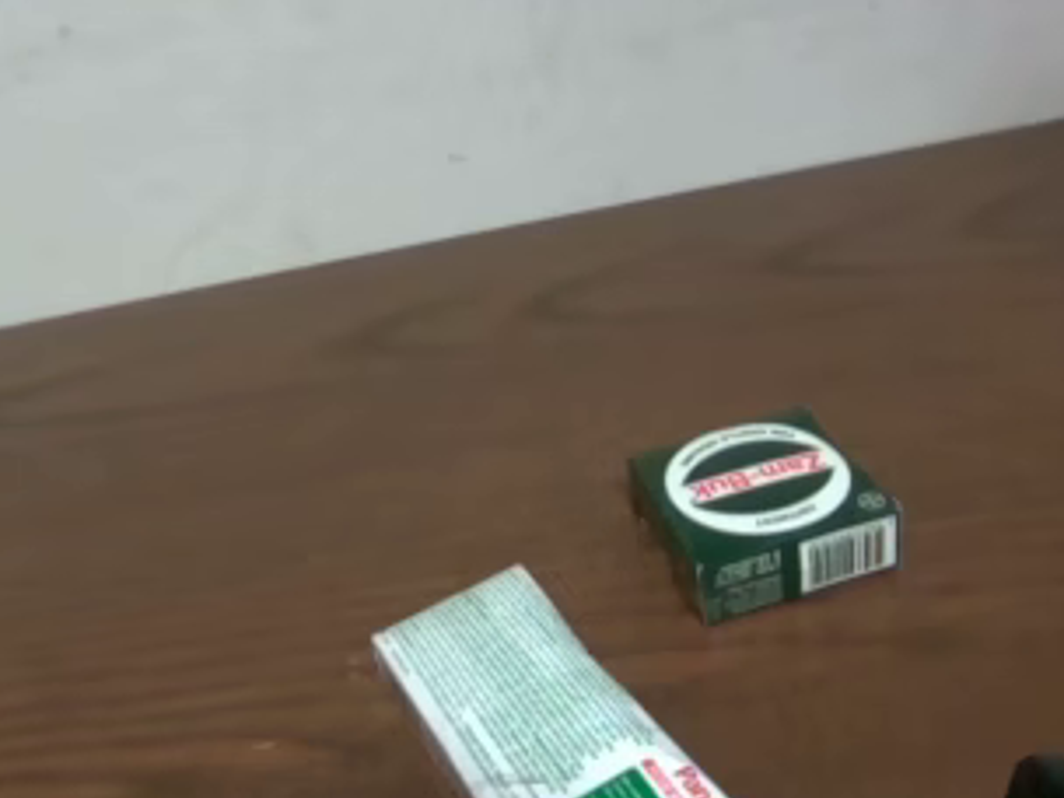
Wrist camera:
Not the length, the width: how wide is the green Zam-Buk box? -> About 6 cm, judging by the image.
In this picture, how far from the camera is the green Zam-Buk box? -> Close to 34 cm.
